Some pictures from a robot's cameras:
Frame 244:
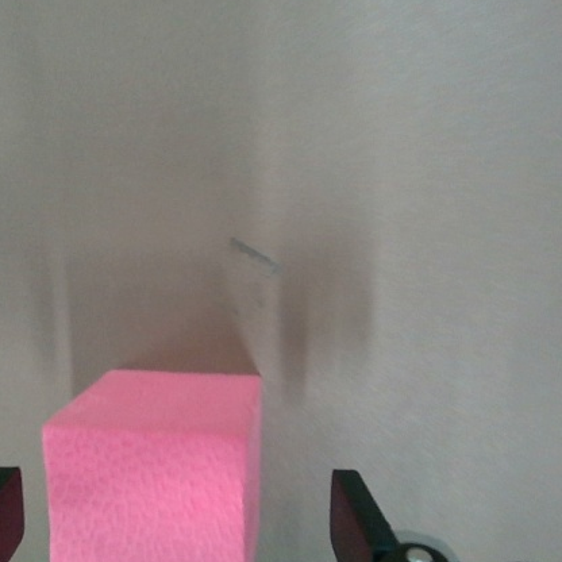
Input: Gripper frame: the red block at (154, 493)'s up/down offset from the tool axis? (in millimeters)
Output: up 14
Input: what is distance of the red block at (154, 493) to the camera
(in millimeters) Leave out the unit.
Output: 138
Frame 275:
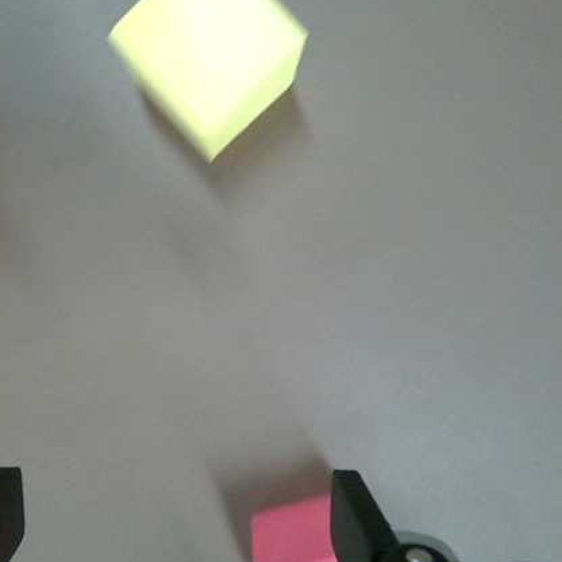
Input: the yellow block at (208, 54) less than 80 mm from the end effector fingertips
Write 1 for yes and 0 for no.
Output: 0
